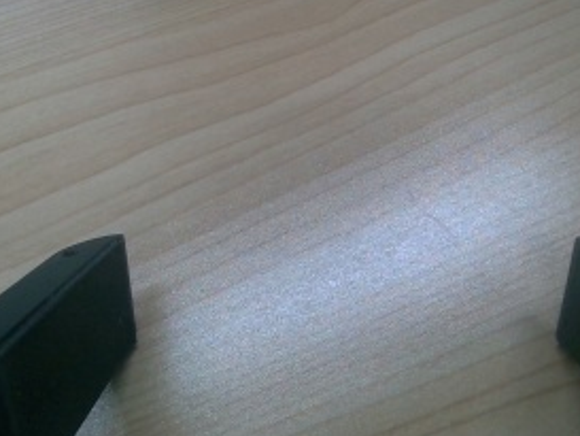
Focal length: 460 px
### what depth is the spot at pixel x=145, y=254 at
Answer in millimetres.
~109 mm

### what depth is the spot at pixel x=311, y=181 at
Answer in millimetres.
~116 mm

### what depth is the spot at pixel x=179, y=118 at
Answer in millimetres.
~127 mm

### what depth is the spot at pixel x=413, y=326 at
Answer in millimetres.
~99 mm

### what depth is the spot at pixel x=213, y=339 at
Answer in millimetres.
~99 mm

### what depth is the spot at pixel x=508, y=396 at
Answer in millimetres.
~92 mm

